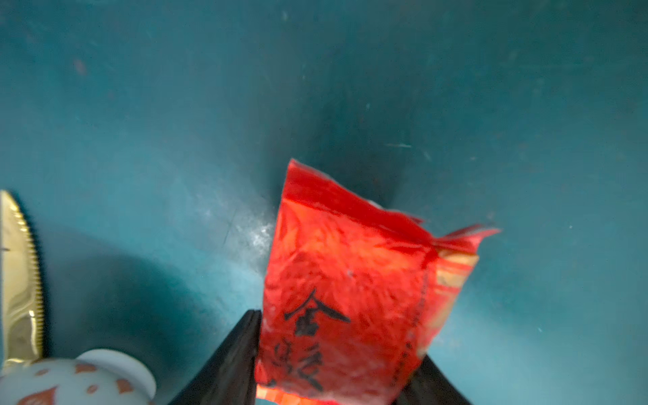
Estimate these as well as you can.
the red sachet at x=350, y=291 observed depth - 0.064 m
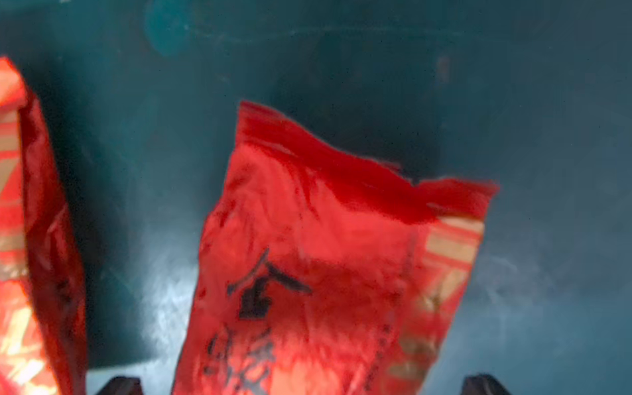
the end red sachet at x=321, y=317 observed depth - 0.087 m
